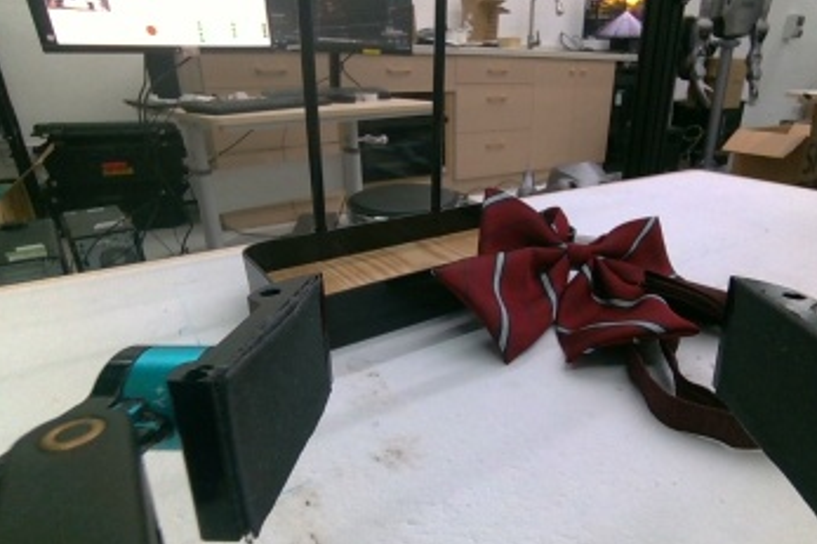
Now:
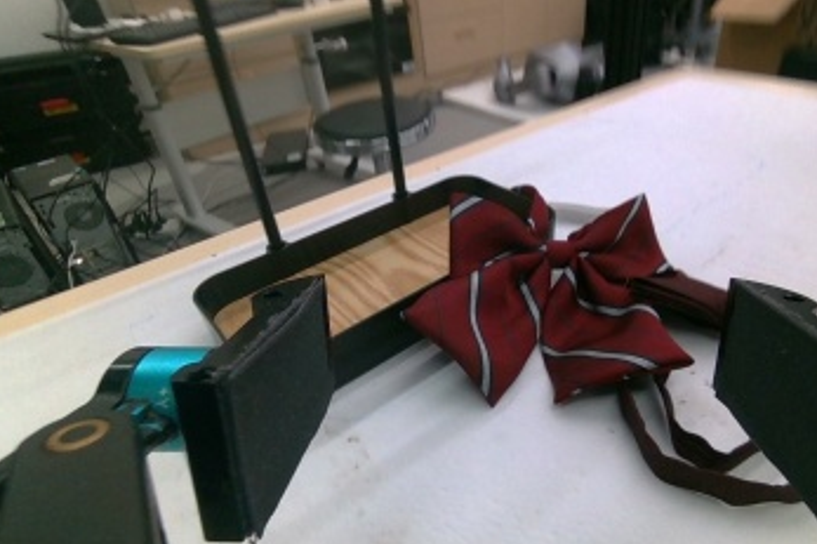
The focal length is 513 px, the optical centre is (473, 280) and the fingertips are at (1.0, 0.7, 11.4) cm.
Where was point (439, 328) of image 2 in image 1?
[466, 288]
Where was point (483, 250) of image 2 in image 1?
[510, 239]
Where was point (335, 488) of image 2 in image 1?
[353, 405]
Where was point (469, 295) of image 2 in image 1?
[494, 270]
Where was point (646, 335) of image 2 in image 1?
[656, 312]
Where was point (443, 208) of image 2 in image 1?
[471, 228]
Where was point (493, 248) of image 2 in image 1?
[518, 239]
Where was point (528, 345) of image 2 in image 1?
[544, 322]
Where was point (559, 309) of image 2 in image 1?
[575, 299]
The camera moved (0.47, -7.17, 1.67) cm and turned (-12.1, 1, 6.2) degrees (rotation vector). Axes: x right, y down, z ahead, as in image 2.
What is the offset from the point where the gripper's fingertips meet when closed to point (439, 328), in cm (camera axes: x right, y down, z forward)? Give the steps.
In image 1: (466, 288)
Lens distortion: small
Without the rotation = (466, 288) rotated by (12.1, -1, -6.2) degrees = (452, 180)
Shift in y = 180 - 328 = -148 px
Pixels from centre = 180 - 280 = -100 px
Depth = (focal length × move down - pixels from centre × move ahead) / shift = (513 × (-7.17) - (-100) × 1.67) / (-148) = (-3678.21 - (-167)) / (-148) = -3511.21 / (-148) = 23.7 cm
Right of the camera = (x - centre x) × depth / focal length = (439 - 473) × 23.7 / 513 = -1.6 cm
Down from the camera = (y - centre y) × depth / focal length = (328 - 280) × 23.7 / 513 = 2.2 cm
Offset = (right, down, depth) - fingertips = (-1.6, 2.2, 23.7) - (1.0, 0.7, 11.4) = (-2.6, 1.5, 12.3) cm
Would closing now pinch that exact spot? no
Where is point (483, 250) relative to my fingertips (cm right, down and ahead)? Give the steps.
In image 1: (510, 239)
Lens distortion: small
Without the rotation = (510, 239) rotated by (12.1, -1, -6.2) degrees = (491, 123)
Shift in y = 123 - 250 = -127 px
Pixels from centre = 123 - 280 = -157 px
Depth = (focal length × move down - pixels from centre × move ahead) / shift = (513 × (-7.17) - (-157) × 1.67) / (-127) = (-3678.21 - (-262.19)) / (-127) = -3416.02 / (-127) = 26.9 cm
Right of the camera = (x - centre x) × depth / focal length = (483 - 473) × 26.9 / 513 = 0.5 cm
Down from the camera = (y - centre y) × depth / focal length = (250 - 280) × 26.9 / 513 = -1.6 cm
Offset = (right, down, depth) - fingertips = (0.5, -1.6, 26.9) - (1.0, 0.7, 11.4) = (-0.5, -2.3, 15.5) cm
Would closing now pinch that exact spot? no
